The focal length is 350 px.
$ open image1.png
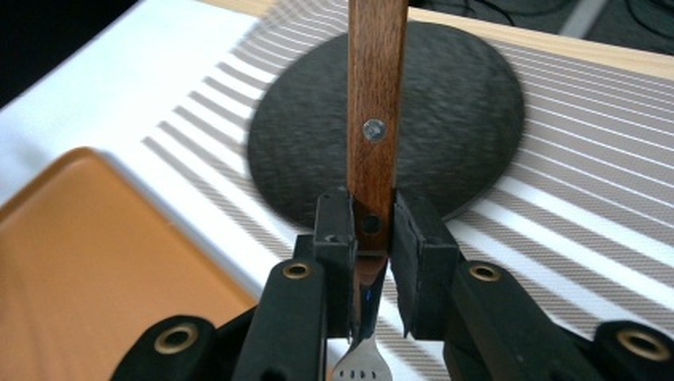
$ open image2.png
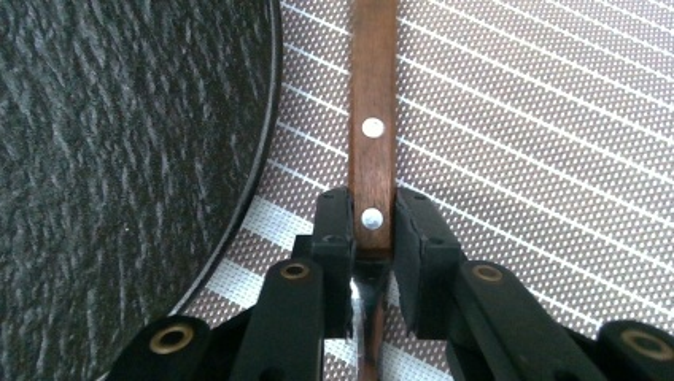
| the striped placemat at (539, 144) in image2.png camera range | 11.4 cm. |
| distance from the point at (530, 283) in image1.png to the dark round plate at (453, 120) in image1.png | 12.2 cm. |
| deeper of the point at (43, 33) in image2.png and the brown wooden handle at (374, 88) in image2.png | The point at (43, 33) in image2.png. |
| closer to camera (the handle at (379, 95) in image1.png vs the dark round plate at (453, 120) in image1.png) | The handle. |
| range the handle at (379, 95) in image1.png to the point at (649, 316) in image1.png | 19.1 cm. |
